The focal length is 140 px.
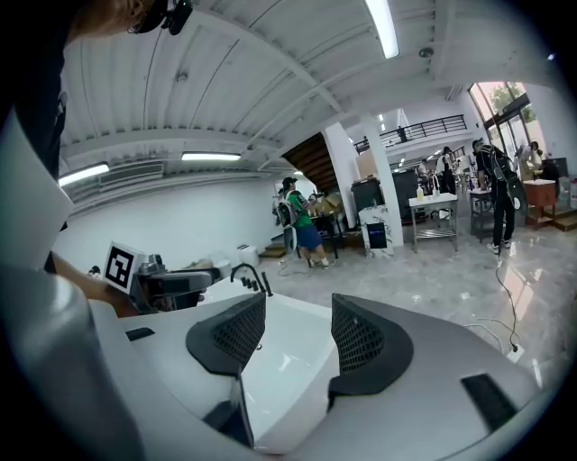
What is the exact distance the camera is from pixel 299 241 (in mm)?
2200

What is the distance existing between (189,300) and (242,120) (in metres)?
2.750

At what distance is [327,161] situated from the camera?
370.8 cm

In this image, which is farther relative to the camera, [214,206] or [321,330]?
[214,206]

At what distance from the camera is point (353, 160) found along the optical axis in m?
3.874

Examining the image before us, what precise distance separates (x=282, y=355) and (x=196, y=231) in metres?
3.375

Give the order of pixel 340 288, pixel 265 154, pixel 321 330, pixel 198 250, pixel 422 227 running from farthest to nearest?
1. pixel 265 154
2. pixel 198 250
3. pixel 422 227
4. pixel 340 288
5. pixel 321 330

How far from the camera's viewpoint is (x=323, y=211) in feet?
8.776

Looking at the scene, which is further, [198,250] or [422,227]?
[198,250]

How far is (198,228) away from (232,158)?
6.009 ft

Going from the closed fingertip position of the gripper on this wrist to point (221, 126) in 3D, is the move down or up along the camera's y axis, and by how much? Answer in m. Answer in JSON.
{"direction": "up", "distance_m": 1.850}

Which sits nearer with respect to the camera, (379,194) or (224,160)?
(379,194)

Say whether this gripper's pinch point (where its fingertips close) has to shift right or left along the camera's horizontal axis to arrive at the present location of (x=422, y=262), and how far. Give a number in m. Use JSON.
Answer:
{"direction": "right", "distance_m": 1.738}

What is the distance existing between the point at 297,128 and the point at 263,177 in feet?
7.409

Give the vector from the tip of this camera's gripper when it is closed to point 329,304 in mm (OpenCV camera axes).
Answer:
(375, 797, 1312)

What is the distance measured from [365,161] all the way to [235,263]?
475.4 centimetres

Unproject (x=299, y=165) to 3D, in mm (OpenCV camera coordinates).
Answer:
(85, -1997, 3954)

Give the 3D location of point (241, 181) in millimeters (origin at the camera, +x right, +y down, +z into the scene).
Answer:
(-1738, -1522, 3946)

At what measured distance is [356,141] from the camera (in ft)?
21.348

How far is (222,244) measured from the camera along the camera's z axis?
3.315 meters

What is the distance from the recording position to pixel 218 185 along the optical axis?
3.383 metres

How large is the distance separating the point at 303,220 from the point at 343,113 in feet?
7.074

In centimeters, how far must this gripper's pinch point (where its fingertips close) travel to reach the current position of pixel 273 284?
232.7

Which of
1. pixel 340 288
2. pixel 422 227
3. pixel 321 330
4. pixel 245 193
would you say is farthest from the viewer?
pixel 245 193

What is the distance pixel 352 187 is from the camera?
270.0 cm

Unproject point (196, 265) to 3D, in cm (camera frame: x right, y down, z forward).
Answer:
(-212.3, 74.5, 247.6)

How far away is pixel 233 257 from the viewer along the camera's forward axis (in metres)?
3.525
